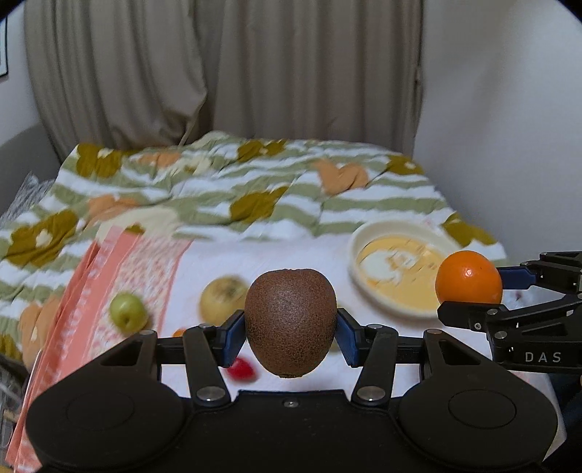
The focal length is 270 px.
Approaching the brown kiwi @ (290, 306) to sweep it over to the large orange @ (467, 276): come at it from the right or left, in camera terms?
a. left b. right
a.
If the brown kiwi and the large orange @ (467, 276) were both pushed leftward across the camera's view, which of the brown kiwi or the large orange @ (467, 276) would be in the lead?
a. the large orange b. the brown kiwi
b.
